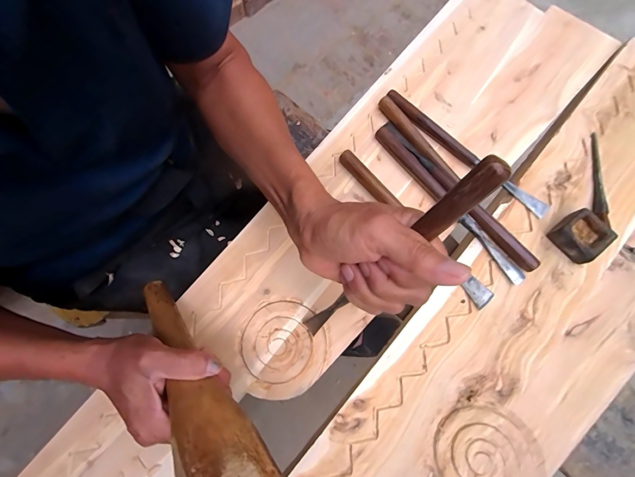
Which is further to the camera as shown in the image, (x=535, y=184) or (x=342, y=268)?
(x=535, y=184)

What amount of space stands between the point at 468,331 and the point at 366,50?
124.3 centimetres

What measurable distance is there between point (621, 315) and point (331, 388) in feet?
2.335

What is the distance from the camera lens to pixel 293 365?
13.72 inches

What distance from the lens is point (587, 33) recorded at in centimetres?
48.8

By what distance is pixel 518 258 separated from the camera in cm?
36.1

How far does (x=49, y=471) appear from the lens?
319 millimetres

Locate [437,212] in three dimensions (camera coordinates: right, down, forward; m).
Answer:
(0.078, -0.017, 0.199)

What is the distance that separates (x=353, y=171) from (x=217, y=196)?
0.760 ft

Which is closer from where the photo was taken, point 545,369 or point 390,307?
point 390,307

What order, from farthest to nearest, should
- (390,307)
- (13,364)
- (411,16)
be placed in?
(411,16), (13,364), (390,307)

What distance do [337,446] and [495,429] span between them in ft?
0.547

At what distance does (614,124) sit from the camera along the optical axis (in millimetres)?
425

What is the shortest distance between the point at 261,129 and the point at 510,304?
341 mm

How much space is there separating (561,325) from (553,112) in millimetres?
299

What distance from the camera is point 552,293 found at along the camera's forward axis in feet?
1.180

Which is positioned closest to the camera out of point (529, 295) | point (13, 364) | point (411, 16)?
point (13, 364)

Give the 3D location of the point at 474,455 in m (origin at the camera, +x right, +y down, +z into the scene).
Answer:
(0.161, 0.223, 0.315)

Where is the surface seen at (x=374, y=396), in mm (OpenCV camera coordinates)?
(62, 171, 333)

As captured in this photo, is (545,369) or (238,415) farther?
(545,369)

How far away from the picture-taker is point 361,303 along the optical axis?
256 millimetres

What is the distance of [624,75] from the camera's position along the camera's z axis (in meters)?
0.447

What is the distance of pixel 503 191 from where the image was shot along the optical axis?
1.322 feet
